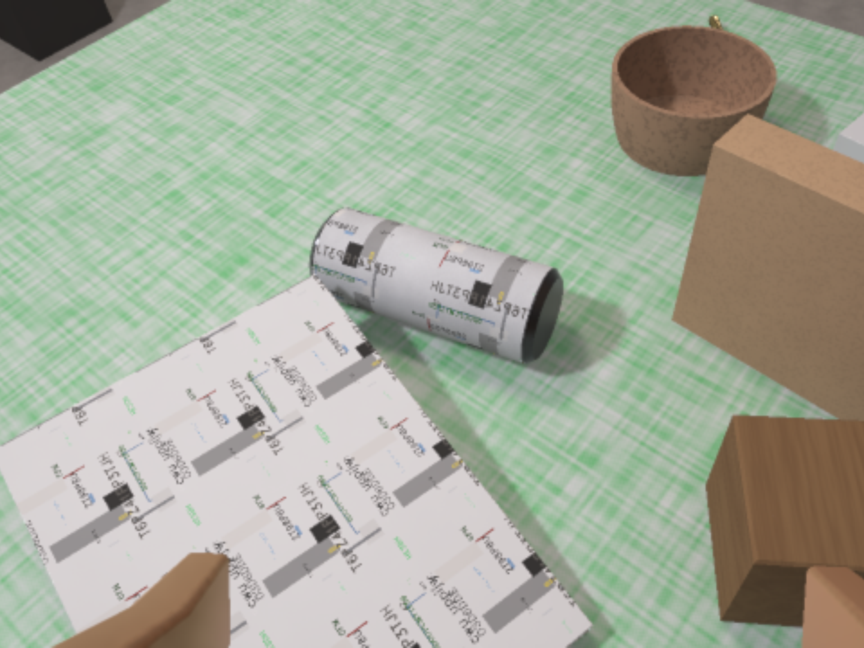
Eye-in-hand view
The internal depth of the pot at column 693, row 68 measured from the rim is 4.8 centimeters.
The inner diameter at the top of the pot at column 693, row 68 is 9.5 centimeters.
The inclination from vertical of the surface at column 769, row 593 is 0°.
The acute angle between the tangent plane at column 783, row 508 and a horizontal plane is 0°.
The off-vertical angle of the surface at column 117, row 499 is 82°.
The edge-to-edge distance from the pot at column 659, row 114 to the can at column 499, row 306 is 13.2 centimeters.
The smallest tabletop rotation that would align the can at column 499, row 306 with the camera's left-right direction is 26°.
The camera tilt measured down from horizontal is 51°.
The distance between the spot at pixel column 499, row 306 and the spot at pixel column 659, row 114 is 17.7 centimeters.
